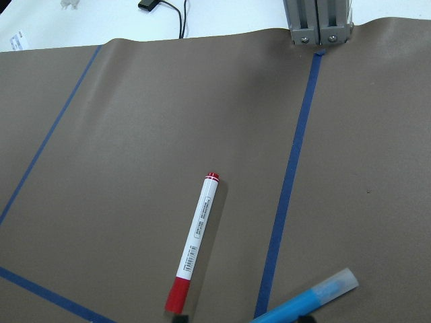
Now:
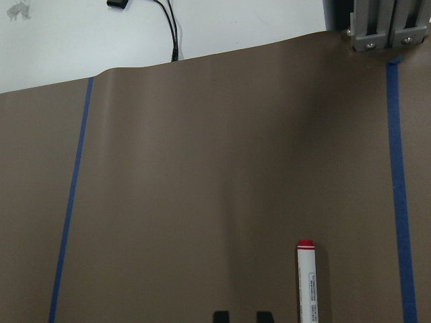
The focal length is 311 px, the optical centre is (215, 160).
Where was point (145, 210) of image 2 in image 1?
[103, 144]
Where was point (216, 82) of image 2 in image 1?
[189, 57]
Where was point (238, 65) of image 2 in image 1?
[209, 47]
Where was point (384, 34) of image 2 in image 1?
[312, 29]
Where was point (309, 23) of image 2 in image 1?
hidden
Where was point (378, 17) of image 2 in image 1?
[305, 12]
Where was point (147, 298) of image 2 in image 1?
[81, 210]
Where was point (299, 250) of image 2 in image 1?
[205, 179]
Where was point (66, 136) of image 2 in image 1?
[65, 85]
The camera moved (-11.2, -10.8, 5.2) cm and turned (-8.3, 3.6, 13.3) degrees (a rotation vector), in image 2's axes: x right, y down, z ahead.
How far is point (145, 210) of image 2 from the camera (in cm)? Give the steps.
Match in image 1: (103, 144)
Lens distortion: small
With the camera's turn undone = (103, 144) rotated by (8.3, -3.6, -13.3) degrees = (73, 127)
Parallax in y = 127 - 210 = -83 px
Pixels from centre = 127 - 160 = -33 px
Depth = (focal length * move down - pixels from centre * move ahead) / parallax = (311 * (-10.8) - (-33) * 5.2) / (-83) = (-3358.8 - (-171.6)) / (-83) = -3187.2 / (-83) = 38.4 cm
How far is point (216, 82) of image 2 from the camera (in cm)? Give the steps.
Match in image 1: (189, 57)
Lens distortion: small
With the camera's turn undone = (189, 57) rotated by (8.3, -3.6, -13.3) degrees = (137, 15)
Parallax in x = 137 - 216 = -79 px
Pixels from centre = 137 - 215 = -78 px
Depth = (focal length * move right - pixels from centre * move ahead) / parallax = (311 * (-11.2) - (-78) * 5.2) / (-79) = (-3483.2 - (-405.6)) / (-79) = -3077.6 / (-79) = 39.0 cm
